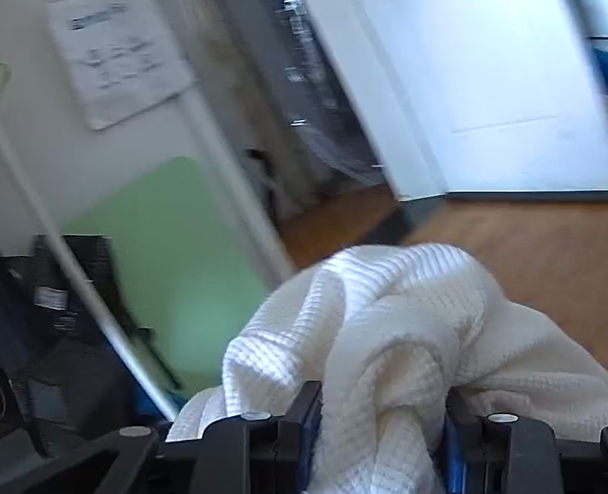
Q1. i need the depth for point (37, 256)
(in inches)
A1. Point (37, 256) sits about 36.3 in away.

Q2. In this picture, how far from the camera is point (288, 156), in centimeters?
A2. The depth is 263.9 cm.

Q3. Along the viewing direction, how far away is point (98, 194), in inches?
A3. 43.4 in.

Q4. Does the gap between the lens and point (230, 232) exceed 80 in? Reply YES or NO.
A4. NO.

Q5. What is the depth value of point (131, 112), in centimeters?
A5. 115.3 cm, roughly.

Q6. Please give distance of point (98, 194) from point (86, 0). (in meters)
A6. I get 0.452 m.

